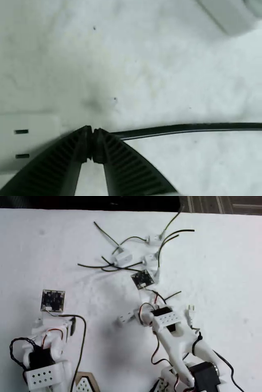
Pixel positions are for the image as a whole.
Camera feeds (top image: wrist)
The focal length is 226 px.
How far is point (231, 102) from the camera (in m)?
0.129
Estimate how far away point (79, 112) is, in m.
0.126
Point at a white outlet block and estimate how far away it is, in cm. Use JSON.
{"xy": [6, 142], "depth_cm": 12.6}
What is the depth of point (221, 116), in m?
0.129
